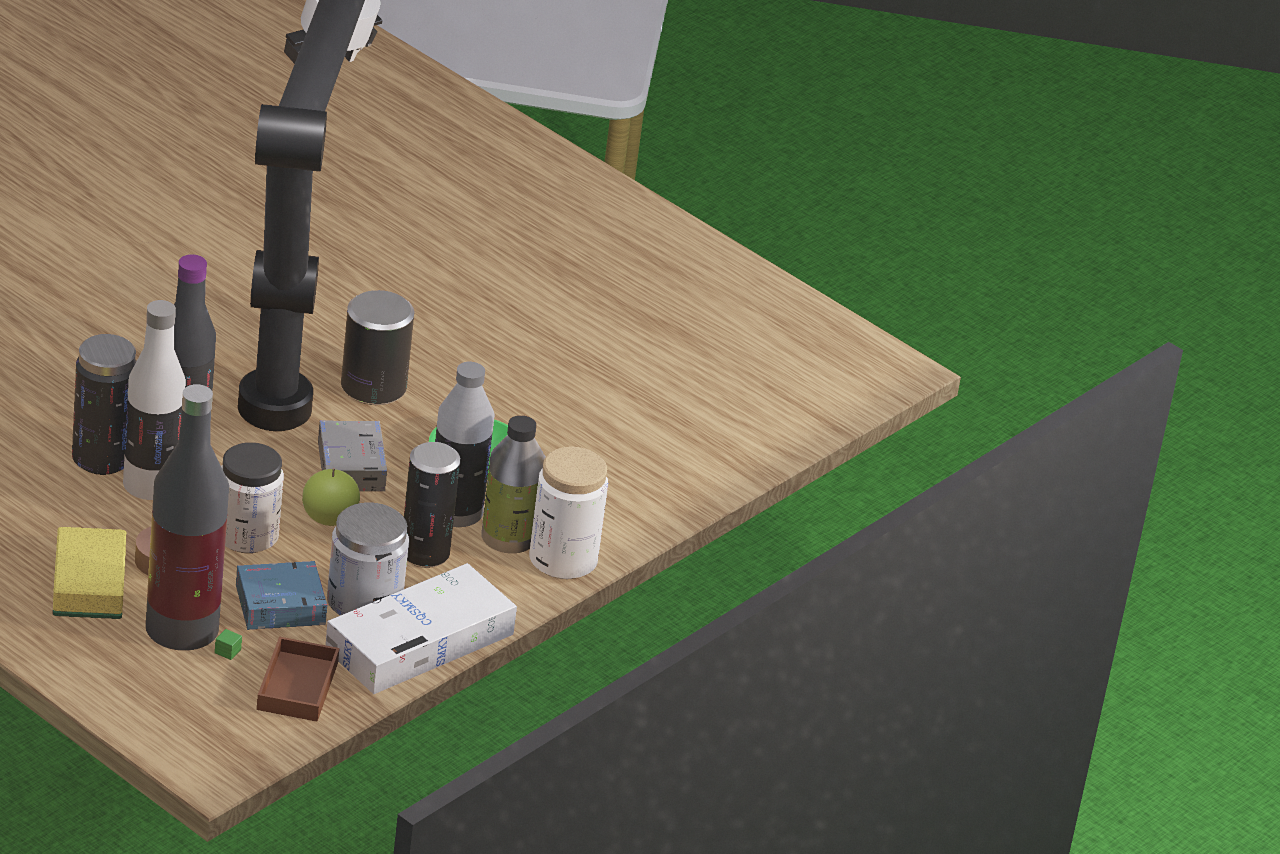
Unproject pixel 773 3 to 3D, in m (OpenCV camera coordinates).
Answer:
(0.213, -0.676, 7.171)

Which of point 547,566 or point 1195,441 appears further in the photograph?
point 1195,441

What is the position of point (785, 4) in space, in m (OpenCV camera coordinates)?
(0.232, -0.675, 7.173)

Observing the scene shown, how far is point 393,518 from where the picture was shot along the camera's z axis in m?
4.657

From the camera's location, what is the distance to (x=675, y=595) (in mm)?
5925

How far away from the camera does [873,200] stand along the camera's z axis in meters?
6.743

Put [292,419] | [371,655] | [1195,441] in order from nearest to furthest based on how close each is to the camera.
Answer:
[371,655]
[292,419]
[1195,441]

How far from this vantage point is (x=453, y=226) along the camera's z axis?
5.292m

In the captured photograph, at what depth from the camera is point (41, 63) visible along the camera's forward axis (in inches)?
215.59

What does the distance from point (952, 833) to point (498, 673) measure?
87.3 centimetres

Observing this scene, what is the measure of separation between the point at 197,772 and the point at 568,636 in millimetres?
1410

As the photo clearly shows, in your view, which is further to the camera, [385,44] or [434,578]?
[385,44]

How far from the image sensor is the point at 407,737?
5.636 metres

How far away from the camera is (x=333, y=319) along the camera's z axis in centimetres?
511.4

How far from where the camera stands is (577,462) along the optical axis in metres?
4.732

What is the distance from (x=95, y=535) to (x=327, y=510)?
25.1 centimetres

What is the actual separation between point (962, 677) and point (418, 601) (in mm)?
638
